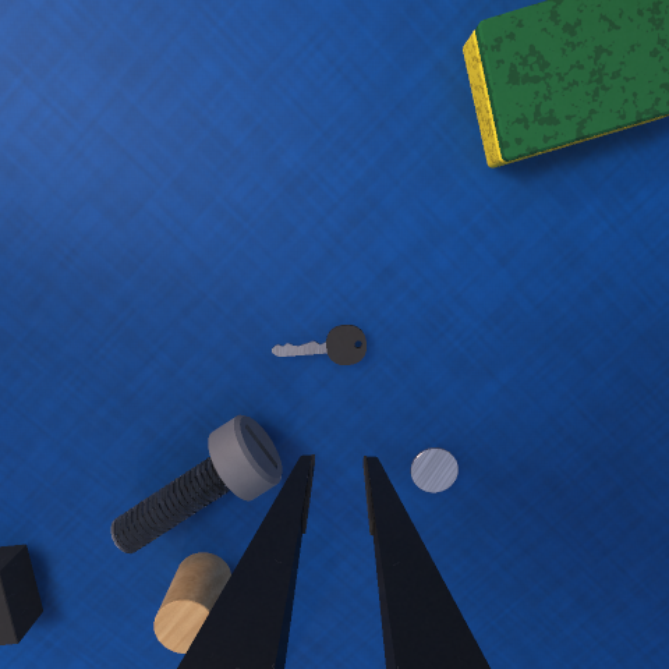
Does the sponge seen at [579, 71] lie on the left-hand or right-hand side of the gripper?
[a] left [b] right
[b] right
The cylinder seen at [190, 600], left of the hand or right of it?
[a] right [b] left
[b] left
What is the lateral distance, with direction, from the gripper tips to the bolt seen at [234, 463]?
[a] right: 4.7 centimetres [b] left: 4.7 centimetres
[b] left: 4.7 centimetres
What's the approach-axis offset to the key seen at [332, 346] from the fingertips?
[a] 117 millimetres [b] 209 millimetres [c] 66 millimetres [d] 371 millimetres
[c] 66 millimetres
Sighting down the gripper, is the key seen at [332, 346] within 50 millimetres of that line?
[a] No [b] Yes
[b] Yes
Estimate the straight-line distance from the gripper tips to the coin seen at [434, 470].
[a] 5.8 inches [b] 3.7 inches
[b] 3.7 inches
